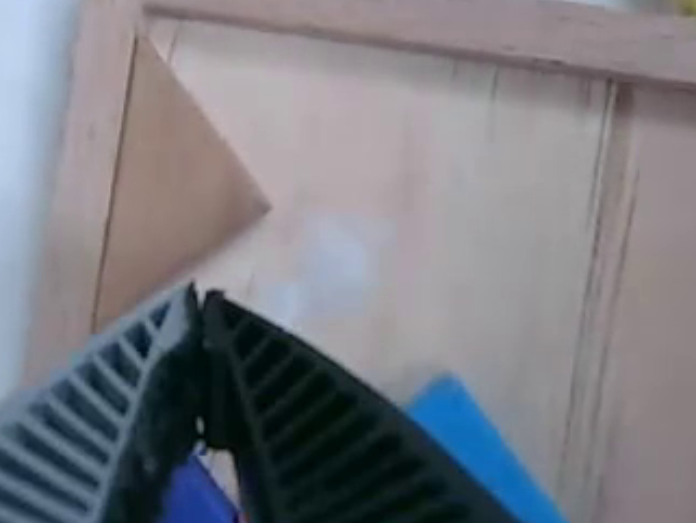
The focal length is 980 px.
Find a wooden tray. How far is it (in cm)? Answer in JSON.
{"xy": [569, 207], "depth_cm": 16.3}
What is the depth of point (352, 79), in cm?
16.9
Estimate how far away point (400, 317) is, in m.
0.164
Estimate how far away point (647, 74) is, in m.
0.163
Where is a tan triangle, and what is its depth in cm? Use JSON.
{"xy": [187, 196], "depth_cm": 16.9}
